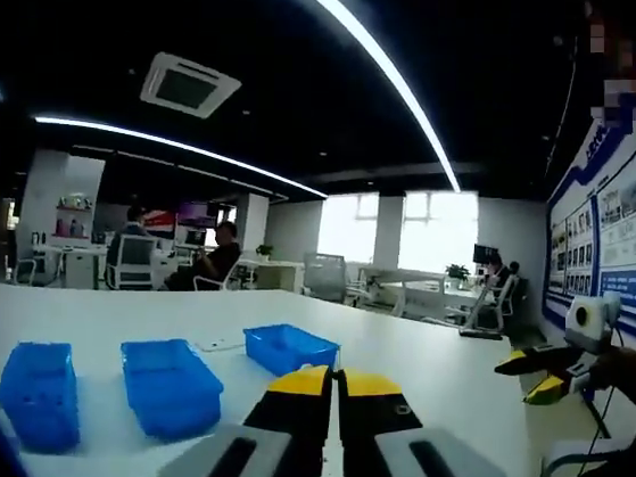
**Question:** Guess how far the spot at pixel (274, 310) is from the lens.
Options: 85 cm | 121 cm
**Answer:** 85 cm

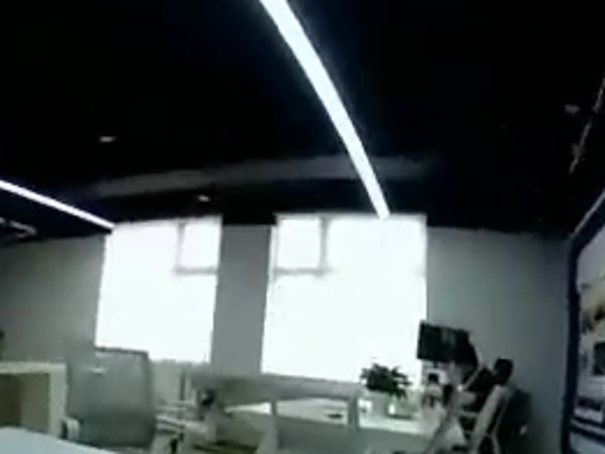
**Question:** Guess how far the spot at pixel (541, 311) is from the lens.
Options: 442 cm | 731 cm
**Answer:** 442 cm

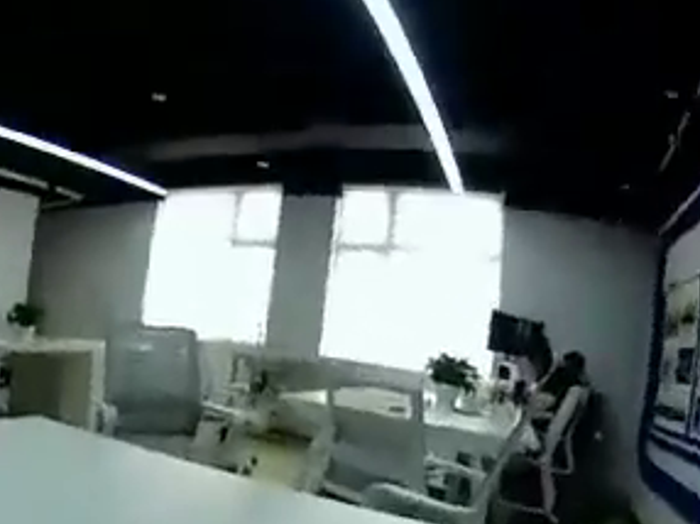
**Question:** Guess how far the spot at pixel (343, 314) is from the lens.
Options: 466 cm | 1170 cm | 739 cm | 1853 cm
**Answer:** 466 cm

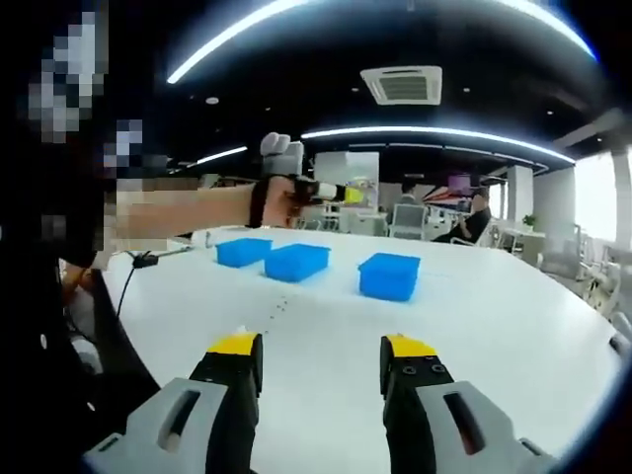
**Question:** Guess how far the spot at pixel (282, 288) is from the lens.
Options: 44 cm | 20 cm
**Answer:** 44 cm

